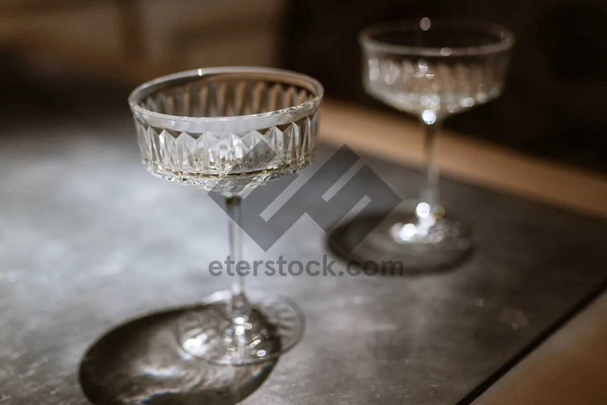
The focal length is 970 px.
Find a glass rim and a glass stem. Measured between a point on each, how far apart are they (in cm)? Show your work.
Glass rim: at (213, 72), depth ≈ 51.5 cm
Glass stem: at (235, 256), depth ≈ 51.4 cm
Difference in the image plane ≈ 9.9 cm
Depth difference = 51.5 − 51.4 = 0.1 cm
Total distance = √(difference in the image plane² + depth difference²) = √(9.9² + 0.1²) = 9.9 cm
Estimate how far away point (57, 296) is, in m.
0.536
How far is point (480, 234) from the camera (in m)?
0.606
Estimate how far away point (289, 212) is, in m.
0.636
